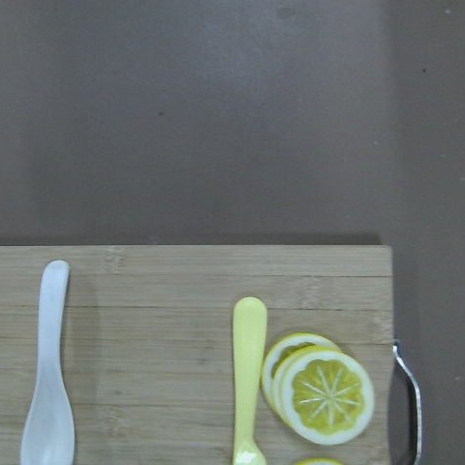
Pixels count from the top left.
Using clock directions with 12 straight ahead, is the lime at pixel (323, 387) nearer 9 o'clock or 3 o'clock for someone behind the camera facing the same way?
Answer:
3 o'clock
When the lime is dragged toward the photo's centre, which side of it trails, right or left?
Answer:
right
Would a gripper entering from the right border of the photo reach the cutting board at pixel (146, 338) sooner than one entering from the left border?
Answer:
no
